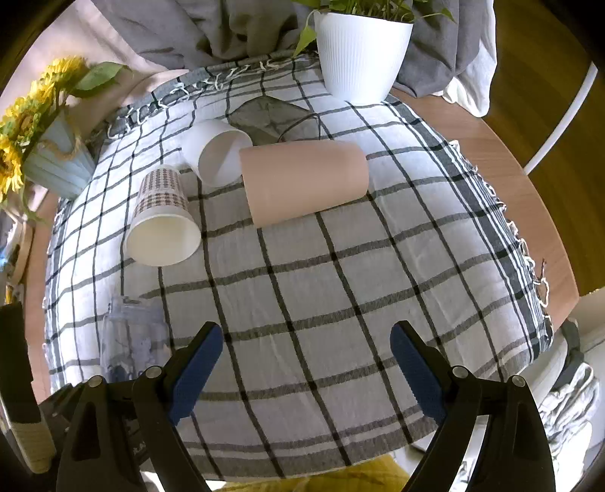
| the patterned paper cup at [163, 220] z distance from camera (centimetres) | 16 |
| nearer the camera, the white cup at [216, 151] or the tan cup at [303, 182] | tan cup |
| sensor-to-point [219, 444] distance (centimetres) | 15 |
